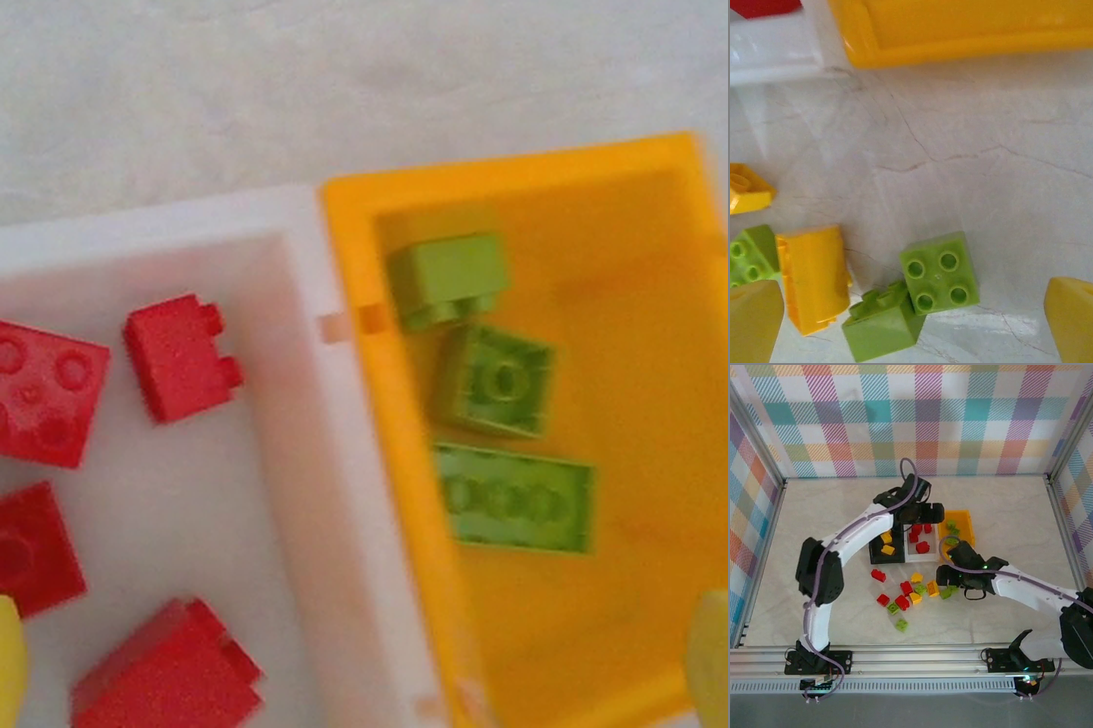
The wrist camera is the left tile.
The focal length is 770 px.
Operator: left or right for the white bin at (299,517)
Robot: left
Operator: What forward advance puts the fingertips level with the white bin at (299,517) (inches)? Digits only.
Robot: 4.0
